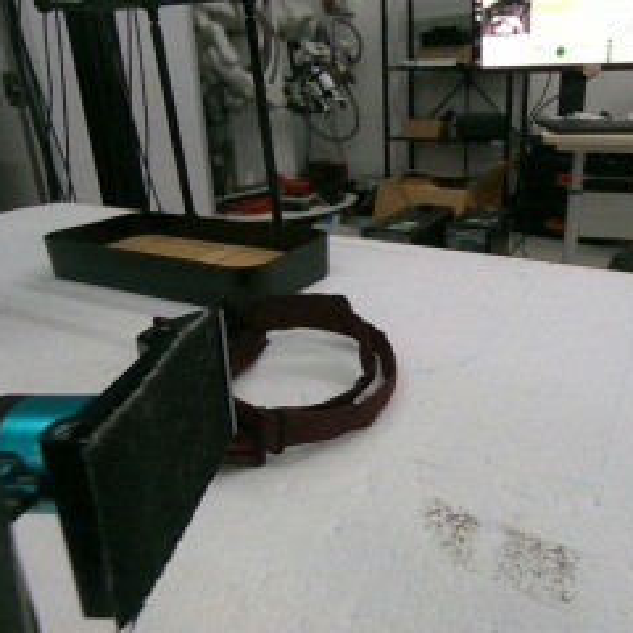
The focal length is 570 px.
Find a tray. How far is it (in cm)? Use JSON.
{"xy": [146, 257], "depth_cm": 37.7}
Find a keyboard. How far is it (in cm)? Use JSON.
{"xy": [560, 125], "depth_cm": 147.6}
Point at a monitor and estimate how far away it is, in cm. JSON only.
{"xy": [534, 32], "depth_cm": 160.7}
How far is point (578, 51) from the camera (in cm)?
160.7
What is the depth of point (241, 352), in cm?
29.1
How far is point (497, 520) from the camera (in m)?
0.193
